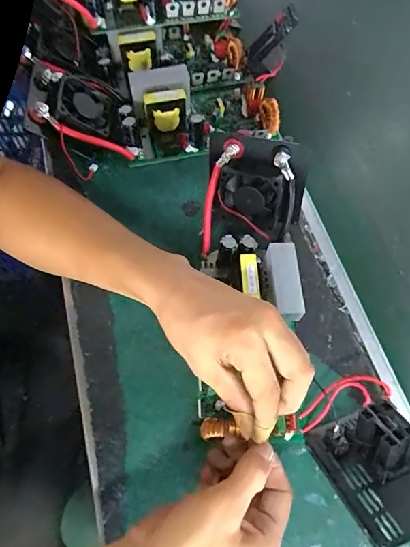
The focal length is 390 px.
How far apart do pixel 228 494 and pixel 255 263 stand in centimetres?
18.8

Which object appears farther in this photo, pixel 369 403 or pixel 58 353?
pixel 58 353

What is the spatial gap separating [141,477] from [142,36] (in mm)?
505

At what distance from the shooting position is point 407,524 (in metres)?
0.281

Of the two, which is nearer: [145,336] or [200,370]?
[200,370]

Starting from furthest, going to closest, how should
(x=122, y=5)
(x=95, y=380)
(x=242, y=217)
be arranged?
1. (x=122, y=5)
2. (x=242, y=217)
3. (x=95, y=380)

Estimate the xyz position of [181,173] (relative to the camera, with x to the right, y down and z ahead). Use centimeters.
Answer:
(-2.9, -12.1, 48.0)

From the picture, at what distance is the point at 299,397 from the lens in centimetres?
27.6

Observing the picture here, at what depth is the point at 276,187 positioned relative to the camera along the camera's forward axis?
1.219 feet

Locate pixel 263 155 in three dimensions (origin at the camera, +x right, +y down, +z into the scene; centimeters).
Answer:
(5.6, -11.4, 38.1)

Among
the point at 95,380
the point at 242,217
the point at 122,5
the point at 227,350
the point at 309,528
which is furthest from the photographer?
the point at 122,5

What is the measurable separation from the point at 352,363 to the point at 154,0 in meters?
0.489

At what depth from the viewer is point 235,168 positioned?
0.388 metres

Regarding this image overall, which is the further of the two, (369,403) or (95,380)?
(95,380)

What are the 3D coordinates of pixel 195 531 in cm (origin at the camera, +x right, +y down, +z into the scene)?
(-0.6, 15.4, 23.6)

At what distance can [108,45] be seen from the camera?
1.672 feet

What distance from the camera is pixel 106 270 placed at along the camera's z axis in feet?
1.065

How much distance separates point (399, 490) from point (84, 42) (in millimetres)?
576

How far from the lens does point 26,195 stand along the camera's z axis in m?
0.375

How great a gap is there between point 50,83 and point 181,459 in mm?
416

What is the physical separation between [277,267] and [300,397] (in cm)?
12.1

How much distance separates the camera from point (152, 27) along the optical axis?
1.653 feet

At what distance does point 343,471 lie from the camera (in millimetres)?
314
